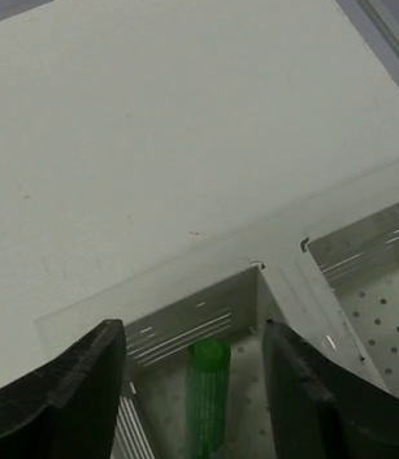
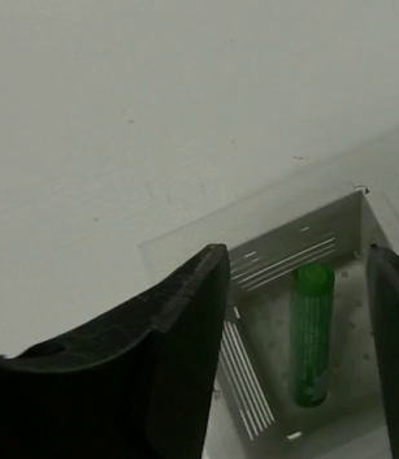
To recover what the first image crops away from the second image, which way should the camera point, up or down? Down
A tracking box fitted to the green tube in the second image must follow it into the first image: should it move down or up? Down
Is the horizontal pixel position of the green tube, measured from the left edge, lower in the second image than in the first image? No
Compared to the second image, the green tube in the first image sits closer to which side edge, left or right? Left
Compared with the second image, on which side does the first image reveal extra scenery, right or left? Right
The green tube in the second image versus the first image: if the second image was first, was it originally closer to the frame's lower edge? No
